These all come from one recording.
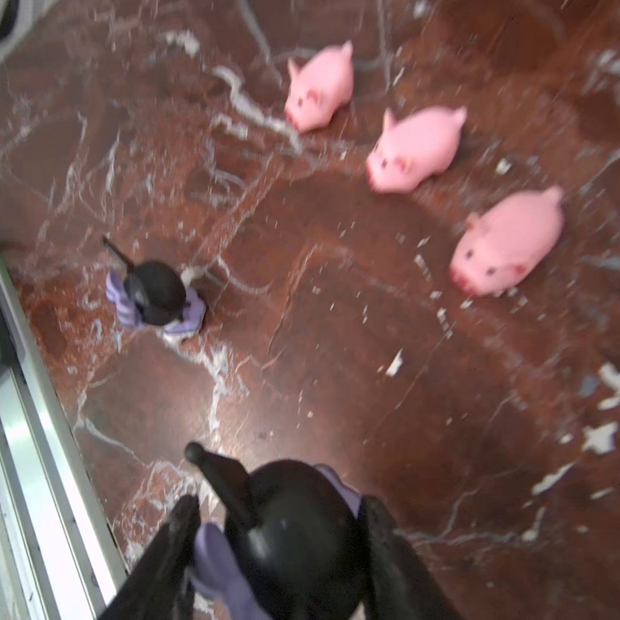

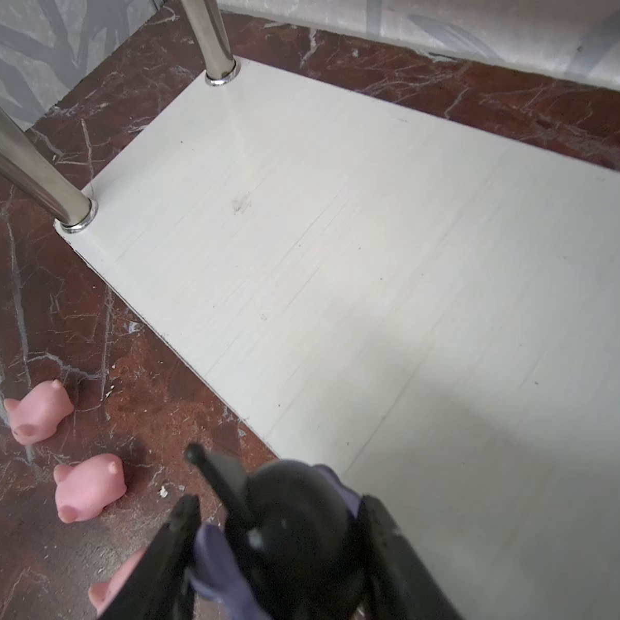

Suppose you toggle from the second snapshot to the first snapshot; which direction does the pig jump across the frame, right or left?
right
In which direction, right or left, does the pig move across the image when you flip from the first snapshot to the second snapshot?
left
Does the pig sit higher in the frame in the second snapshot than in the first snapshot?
no
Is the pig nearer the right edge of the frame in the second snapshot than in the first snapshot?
no
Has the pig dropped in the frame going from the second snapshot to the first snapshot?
no
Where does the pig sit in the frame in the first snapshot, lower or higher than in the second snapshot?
higher
